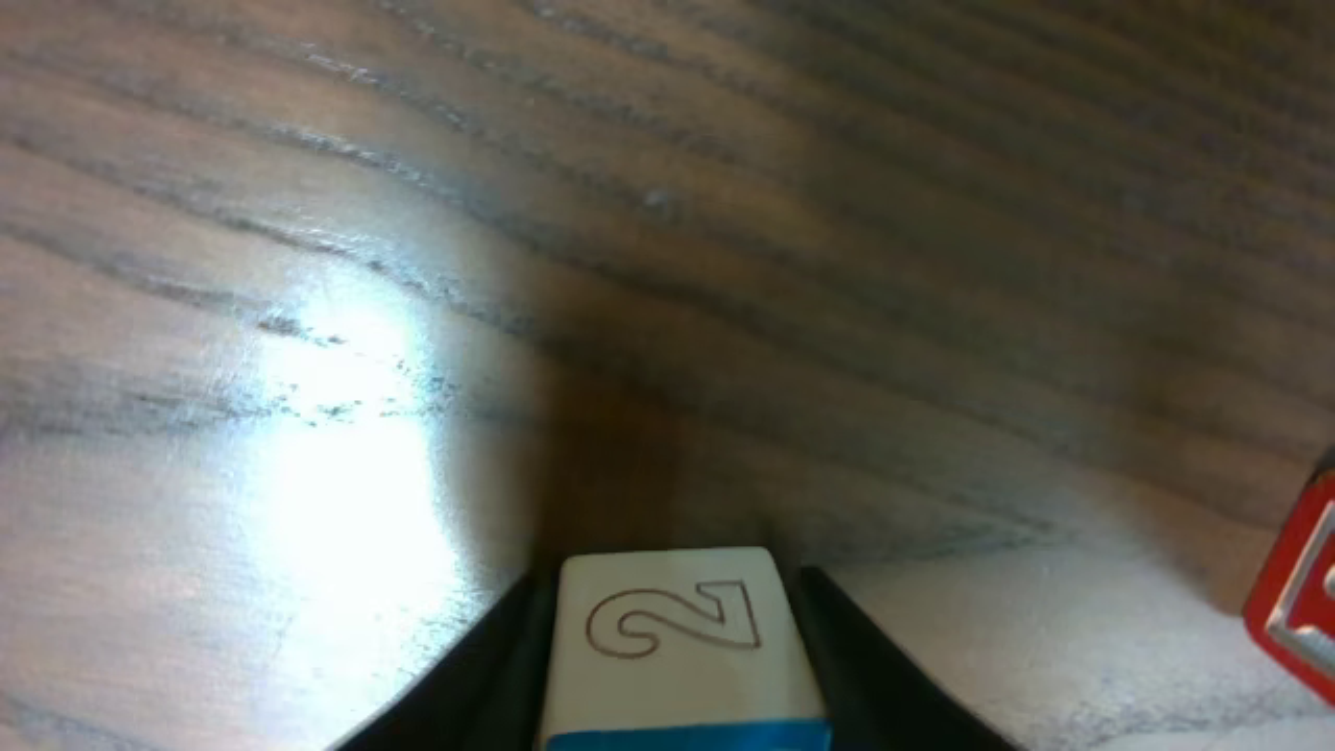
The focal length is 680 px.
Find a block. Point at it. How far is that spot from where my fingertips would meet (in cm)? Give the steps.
Where the fingertips would meet: pixel (659, 621), depth: about 9.5 cm
Block: pixel (678, 674), depth: about 7.1 cm
Ahead = object depth - fingertip depth = 7.1 - 9.5 = -2.4 cm
Right of the fingertips: about 0.2 cm
Down from the fingertips: about -0.3 cm
Total distance = sqrt(ahead^2 + right^2 + down^2) = sqrt((-2.4)^2 + 0.2^2 + (-0.3)^2) = 2.4 cm
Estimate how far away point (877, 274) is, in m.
0.085
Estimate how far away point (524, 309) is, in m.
0.083
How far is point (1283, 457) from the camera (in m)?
0.099
